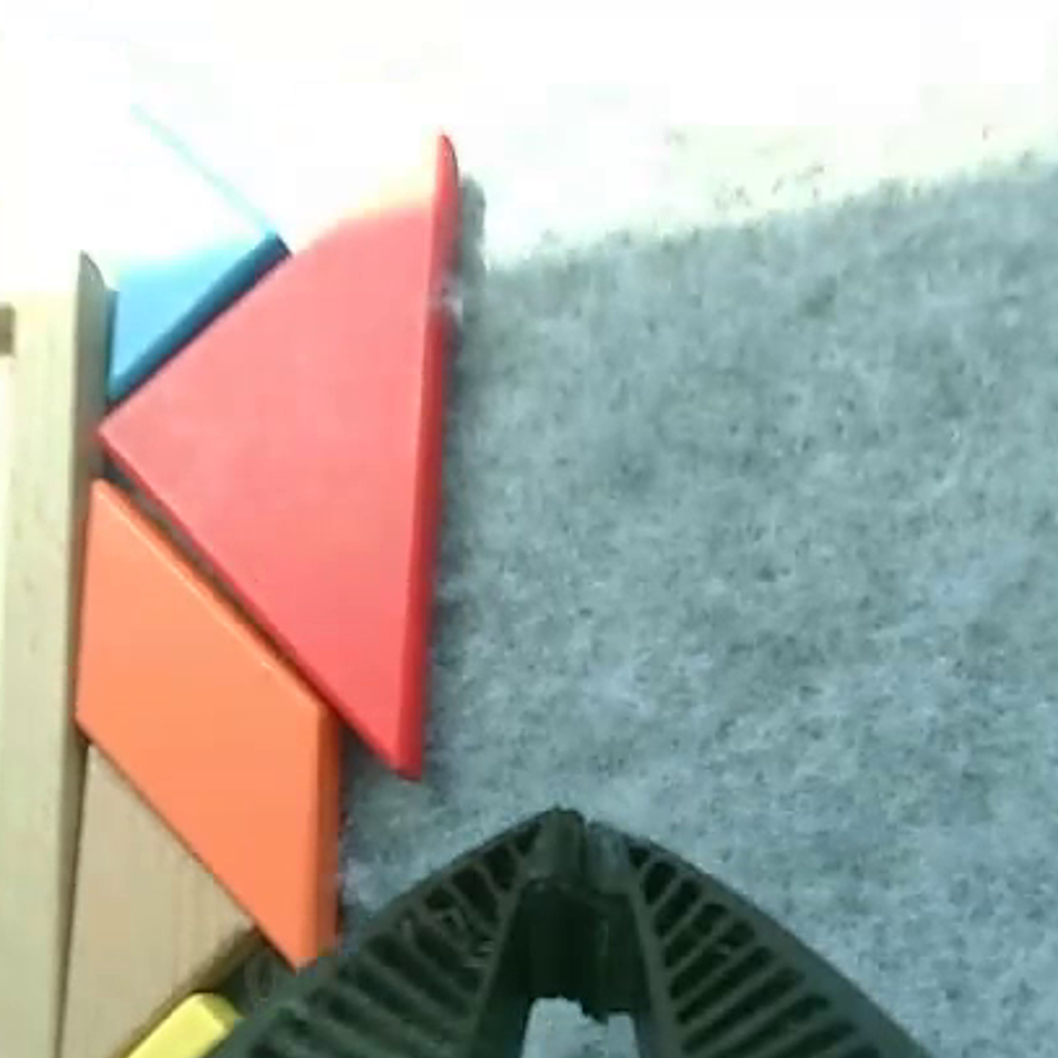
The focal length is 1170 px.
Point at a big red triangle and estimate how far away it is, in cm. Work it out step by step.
Position in the image: (284, 440)
Endpoints: (102, 435), (436, 456)
Span in the image = √((436 − 102)² + (456 − 435)²) = 335 px
Actual span ≈ 4.9 cm
Distance from the camera = focal length × actual span ÷ span in the image = 1170 × 4.9 ÷ 335 = 17.1 cm
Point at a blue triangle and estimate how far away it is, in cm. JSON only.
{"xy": [165, 297], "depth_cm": 17.9}
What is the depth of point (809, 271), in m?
0.178
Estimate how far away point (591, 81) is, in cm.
18.7
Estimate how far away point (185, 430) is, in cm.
16.9
